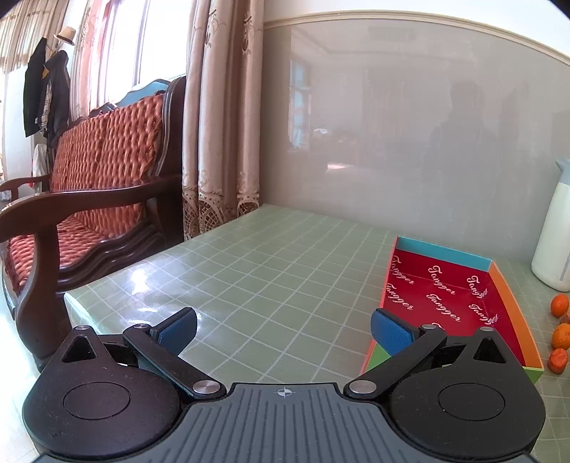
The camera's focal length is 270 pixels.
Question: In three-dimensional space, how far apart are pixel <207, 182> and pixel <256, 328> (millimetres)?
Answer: Around 470 mm.

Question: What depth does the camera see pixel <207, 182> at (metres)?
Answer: The depth is 0.629 m.

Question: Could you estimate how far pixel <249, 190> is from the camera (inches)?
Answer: About 27.0 in from the camera.

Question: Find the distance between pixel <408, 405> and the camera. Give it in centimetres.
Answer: Pixel <408, 405> sits about 5.0 cm away.

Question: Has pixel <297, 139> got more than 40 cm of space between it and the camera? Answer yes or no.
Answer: yes

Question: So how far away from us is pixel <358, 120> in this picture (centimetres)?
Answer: Its depth is about 55.7 cm.

